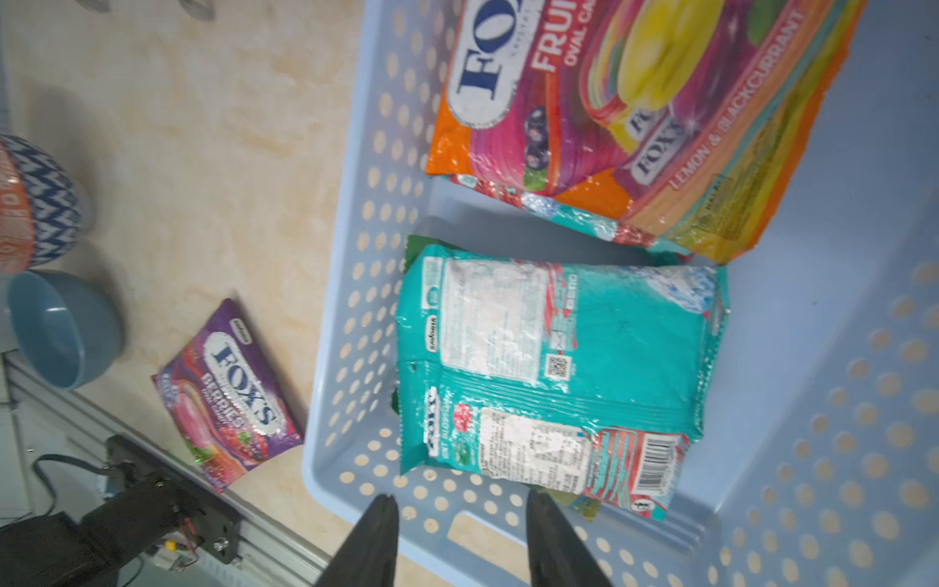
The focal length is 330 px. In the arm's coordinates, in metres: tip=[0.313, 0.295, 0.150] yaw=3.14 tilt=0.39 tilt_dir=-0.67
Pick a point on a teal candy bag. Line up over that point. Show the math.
Teal candy bag: pixel (559, 351)
Going straight down, the gripper lands at: (513, 382)
Gap right in the image ≈ 0.021 m
Gap up in the image ≈ 0.017 m
Image right, in the arm's axes = (cos(yaw), sin(yaw)) = (cos(3.14), sin(3.14)) = (-1.000, 0.002)
Image up, in the arm's axes = (-sin(yaw), cos(yaw)) = (-0.002, -1.000)
Move = gap right × image right + gap up × image up = 0.021 × (-1.000, 0.002) + 0.017 × (-0.002, -1.000) = (-0.021, -0.017) m
Goal = tip + move = (0.313, 0.295) + (-0.021, -0.017) = (0.292, 0.278) m
Distance to move = √((-0.021)² + (-0.017)²) = 0.027 m
Lined up already (within 0.02 m)? 0.027 ≥ 0.02, so no
